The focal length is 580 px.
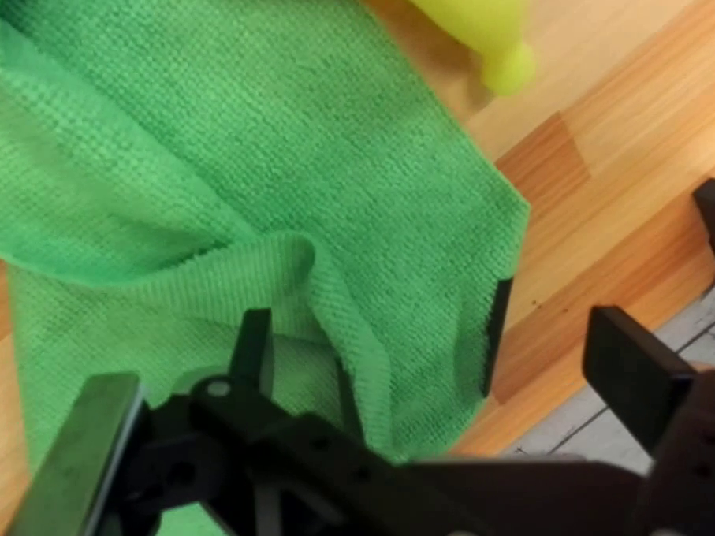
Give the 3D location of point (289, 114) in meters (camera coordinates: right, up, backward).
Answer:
(-0.019, 0.043, -0.161)

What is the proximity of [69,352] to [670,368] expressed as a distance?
6.26 inches

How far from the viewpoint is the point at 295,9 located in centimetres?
15.3

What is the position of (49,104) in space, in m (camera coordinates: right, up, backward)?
(-0.073, 0.039, -0.134)

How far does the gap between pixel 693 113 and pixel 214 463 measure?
0.620 ft

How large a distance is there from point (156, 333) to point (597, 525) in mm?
133

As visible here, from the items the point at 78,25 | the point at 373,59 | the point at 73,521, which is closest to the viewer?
the point at 73,521

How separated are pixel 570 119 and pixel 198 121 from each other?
0.117 metres

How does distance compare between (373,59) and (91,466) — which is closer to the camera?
(91,466)

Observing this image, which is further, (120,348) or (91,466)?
(120,348)

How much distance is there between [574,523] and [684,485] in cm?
1.6

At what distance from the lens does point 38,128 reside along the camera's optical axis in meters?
0.135

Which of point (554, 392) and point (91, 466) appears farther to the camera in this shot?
point (554, 392)

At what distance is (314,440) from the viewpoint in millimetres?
92

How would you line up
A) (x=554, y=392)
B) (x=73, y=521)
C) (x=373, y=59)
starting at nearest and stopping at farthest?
1. (x=73, y=521)
2. (x=373, y=59)
3. (x=554, y=392)

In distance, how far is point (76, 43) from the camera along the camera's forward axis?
143mm

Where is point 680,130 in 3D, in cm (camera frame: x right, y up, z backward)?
(10.9, 4.7, -20.1)

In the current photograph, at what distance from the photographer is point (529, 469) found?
0.310 feet

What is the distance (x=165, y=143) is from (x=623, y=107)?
0.475ft

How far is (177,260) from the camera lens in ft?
0.533

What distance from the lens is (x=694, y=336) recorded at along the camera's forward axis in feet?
0.745

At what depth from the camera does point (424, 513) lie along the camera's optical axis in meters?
0.077

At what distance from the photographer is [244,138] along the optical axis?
0.160 metres
